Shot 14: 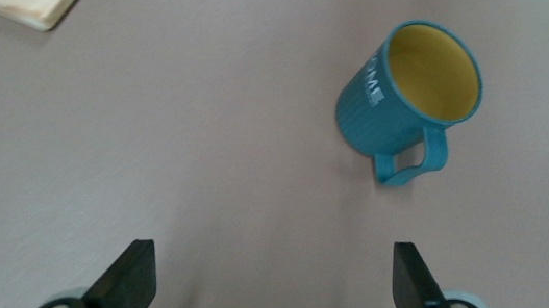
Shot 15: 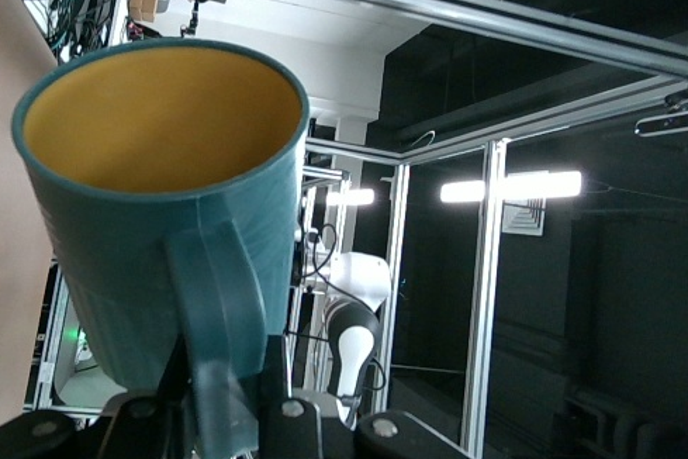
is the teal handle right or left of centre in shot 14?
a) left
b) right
b
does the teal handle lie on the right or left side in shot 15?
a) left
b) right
a
